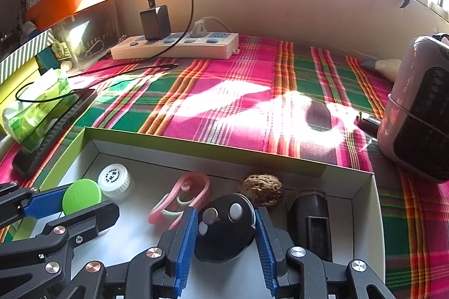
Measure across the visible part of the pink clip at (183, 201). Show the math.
True span ≈ 4.0 cm
Edges: (168, 219), (207, 175)
Apparent span = √((207 − 168)² + (219 − 175)²) = 59 px
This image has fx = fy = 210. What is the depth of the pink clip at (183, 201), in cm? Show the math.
Depth = focal length × true span ÷ apparent span = 210 × 4.0 ÷ 59 = 14.2 cm
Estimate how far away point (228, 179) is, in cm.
15.7
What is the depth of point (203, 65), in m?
0.288
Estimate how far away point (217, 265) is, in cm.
12.0
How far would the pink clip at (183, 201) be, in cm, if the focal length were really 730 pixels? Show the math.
Depth = focal length × true span ÷ apparent span = 730 × 4.0 ÷ 59 = 49.5 cm
